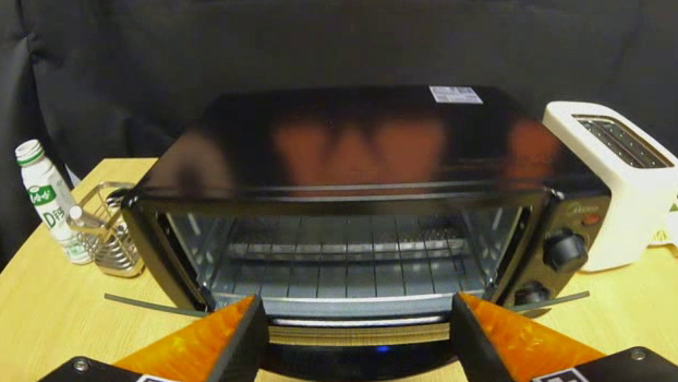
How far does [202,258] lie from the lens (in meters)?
0.269

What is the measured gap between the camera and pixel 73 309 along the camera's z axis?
0.313 meters

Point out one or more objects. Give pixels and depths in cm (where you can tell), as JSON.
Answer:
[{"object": "small wire basket", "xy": [113, 238]}, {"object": "white slot toaster", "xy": [620, 182], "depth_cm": 26.1}, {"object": "black toaster oven", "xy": [354, 210], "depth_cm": 19.0}, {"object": "oven door", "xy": [359, 342]}, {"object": "white bottle", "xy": [49, 194], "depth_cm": 30.3}, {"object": "wire rack", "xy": [342, 265]}]

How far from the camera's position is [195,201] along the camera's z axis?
196mm

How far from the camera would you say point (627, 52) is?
50.5 cm

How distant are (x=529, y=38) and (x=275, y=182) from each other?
0.581 metres

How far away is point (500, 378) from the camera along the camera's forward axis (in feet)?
0.270

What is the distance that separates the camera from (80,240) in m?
0.340

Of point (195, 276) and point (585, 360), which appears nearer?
point (585, 360)

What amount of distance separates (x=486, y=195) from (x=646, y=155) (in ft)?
0.845

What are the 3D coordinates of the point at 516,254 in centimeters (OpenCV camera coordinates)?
(11.9, 5.2, 21.9)

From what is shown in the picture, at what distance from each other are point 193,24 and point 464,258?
0.607m

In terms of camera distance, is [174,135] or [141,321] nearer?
[141,321]

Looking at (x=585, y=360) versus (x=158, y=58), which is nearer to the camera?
(x=585, y=360)

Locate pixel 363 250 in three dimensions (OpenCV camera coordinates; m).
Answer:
(0.024, 0.068, 0.351)

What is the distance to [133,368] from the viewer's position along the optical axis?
84mm

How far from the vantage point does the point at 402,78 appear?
58.7cm

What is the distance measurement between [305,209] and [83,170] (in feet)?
2.901
